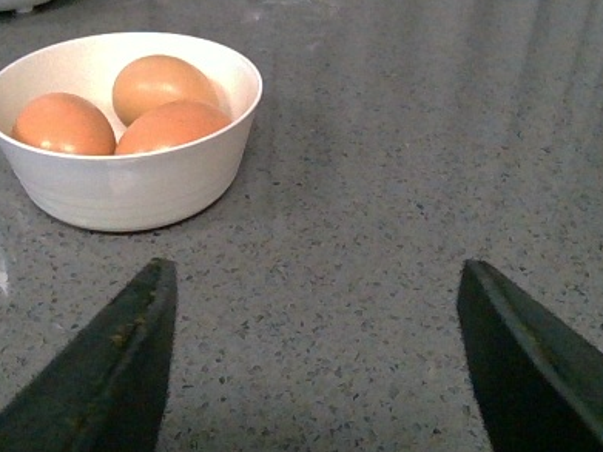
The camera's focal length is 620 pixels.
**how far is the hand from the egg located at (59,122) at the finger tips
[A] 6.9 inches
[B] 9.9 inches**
[A]

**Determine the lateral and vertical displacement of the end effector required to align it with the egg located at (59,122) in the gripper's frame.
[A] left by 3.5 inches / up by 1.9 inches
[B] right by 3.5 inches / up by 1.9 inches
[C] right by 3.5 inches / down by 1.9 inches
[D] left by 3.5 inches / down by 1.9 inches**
[D]

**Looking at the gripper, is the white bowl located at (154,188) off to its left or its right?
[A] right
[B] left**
[B]

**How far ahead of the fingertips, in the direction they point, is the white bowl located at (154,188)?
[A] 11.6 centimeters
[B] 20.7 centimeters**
[A]

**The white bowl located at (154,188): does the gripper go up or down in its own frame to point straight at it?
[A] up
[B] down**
[B]

